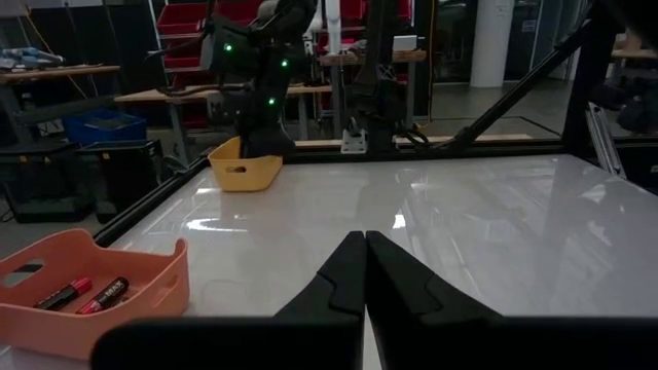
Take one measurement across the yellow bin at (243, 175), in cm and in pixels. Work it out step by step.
True size ~ 11.6 cm
Edges: (210, 154), (272, 182)
Size in pixels = sqrt((272 - 210)**2 + (182 - 154)**2) = 68 px
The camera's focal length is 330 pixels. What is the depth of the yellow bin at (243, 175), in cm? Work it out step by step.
Depth = focal length * true size / size in pixels = 330 * 11.6 / 68 = 56.3 cm
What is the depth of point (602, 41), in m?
0.543
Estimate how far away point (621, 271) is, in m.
0.321
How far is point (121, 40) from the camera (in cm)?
358.5
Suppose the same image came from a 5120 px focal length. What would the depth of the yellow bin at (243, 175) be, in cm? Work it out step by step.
Depth = focal length * true size / size in pixels = 5120 * 11.6 / 68 = 873.4 cm
